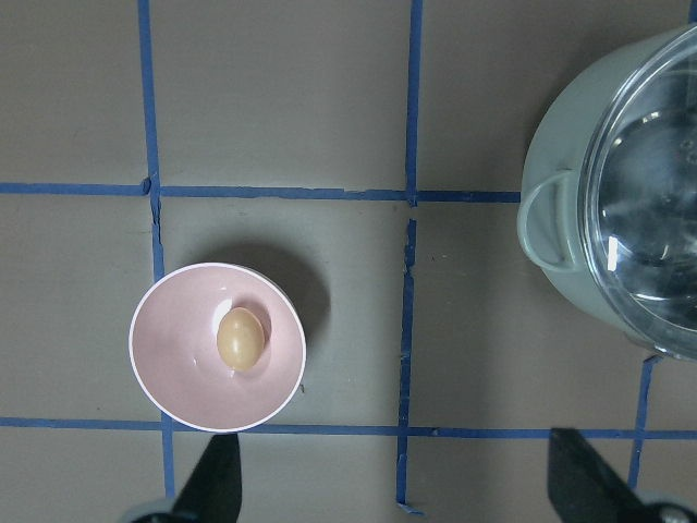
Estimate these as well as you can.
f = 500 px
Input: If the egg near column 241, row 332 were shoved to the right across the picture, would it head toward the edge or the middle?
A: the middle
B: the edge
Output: A
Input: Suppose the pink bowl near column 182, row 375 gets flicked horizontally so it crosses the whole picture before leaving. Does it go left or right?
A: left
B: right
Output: B
